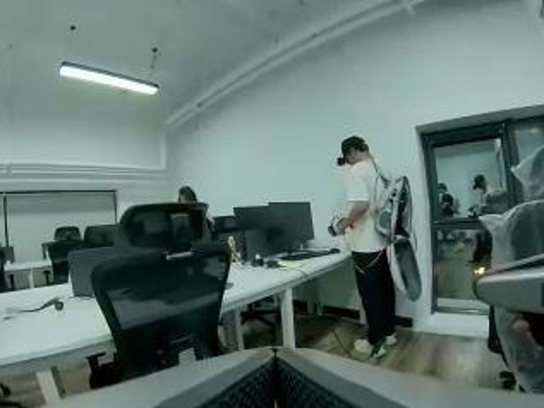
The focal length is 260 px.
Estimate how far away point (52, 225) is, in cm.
330.3
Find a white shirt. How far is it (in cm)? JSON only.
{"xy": [366, 187], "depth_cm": 173.9}
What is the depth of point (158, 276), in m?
0.801
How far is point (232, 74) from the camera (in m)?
2.994
